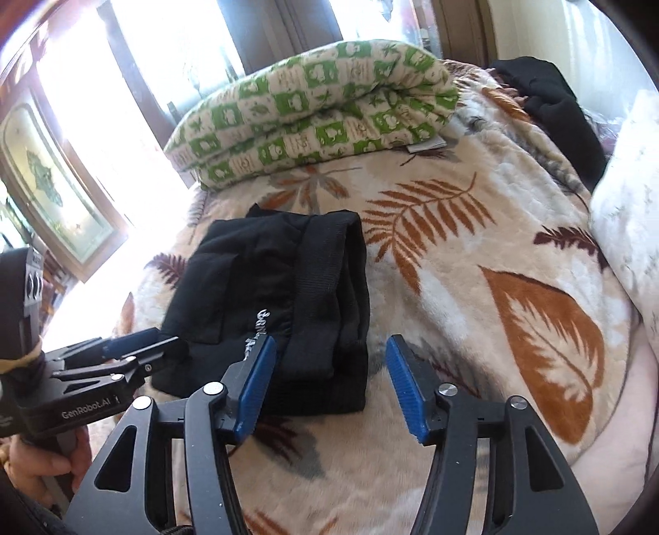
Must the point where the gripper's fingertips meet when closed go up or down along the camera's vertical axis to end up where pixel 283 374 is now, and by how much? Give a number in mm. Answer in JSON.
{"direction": "down", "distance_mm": 28}

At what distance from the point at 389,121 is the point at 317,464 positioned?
40.3 centimetres

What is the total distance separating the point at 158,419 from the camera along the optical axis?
2.38 inches

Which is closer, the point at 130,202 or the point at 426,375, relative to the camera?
the point at 426,375

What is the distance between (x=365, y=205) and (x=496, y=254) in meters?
0.154

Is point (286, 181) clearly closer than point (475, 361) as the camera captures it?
No

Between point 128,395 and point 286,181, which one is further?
point 286,181

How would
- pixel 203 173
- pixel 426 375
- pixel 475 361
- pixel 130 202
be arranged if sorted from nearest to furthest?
pixel 426 375 < pixel 475 361 < pixel 203 173 < pixel 130 202

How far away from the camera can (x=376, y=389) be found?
0.166 meters

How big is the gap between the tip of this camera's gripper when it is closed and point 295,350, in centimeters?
4.0

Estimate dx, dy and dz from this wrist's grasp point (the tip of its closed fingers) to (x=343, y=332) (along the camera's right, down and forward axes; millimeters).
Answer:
(9, 2, 35)

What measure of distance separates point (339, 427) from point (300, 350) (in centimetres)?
6.4

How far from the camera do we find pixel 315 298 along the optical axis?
178 mm

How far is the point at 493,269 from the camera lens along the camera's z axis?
0.192 meters

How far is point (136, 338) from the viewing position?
0.170m

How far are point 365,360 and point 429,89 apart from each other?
1.156ft

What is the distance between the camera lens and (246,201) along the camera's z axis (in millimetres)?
336

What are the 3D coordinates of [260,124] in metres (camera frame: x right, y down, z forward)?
(-0.092, -0.209, 0.300)

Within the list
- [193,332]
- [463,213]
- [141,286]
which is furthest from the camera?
[141,286]

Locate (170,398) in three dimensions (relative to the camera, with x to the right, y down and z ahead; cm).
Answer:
(-15.4, 12.3, 19.2)

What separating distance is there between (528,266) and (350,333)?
0.588 feet

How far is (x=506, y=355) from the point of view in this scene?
0.145 m

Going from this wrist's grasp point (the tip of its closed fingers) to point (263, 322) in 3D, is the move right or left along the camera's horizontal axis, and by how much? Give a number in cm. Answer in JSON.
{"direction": "left", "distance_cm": 4.9}

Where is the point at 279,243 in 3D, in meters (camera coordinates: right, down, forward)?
(-0.038, -0.025, 0.200)

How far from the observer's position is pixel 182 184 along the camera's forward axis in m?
1.298

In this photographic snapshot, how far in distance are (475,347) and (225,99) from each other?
39.9cm

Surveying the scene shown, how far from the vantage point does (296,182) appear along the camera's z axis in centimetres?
34.6
